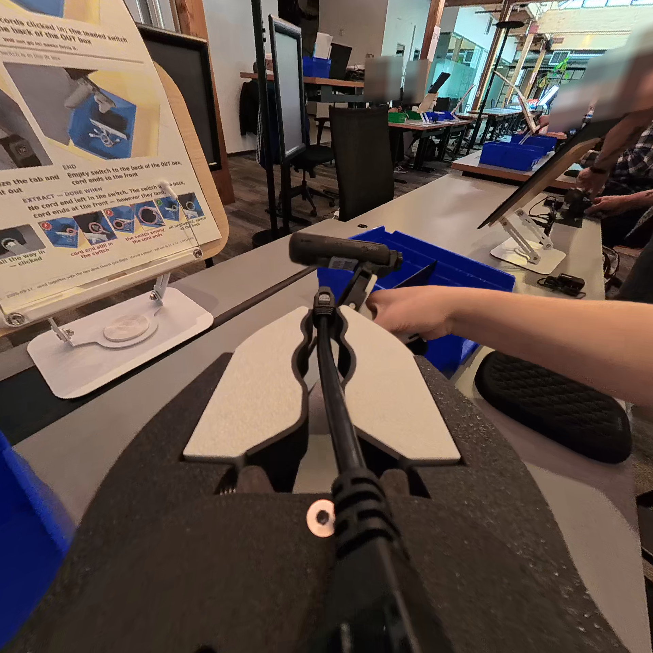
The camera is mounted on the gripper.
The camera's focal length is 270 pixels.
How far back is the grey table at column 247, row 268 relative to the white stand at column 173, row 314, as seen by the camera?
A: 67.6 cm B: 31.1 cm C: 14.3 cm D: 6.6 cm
C
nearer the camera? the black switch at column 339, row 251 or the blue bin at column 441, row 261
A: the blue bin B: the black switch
B
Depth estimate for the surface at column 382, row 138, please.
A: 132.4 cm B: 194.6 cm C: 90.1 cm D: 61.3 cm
A
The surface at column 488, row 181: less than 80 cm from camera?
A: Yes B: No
B
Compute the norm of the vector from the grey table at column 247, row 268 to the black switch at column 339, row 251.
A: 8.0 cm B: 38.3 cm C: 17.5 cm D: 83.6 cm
B
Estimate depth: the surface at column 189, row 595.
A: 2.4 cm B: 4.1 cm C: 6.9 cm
B
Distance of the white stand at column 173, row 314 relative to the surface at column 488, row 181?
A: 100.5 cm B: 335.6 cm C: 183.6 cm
C
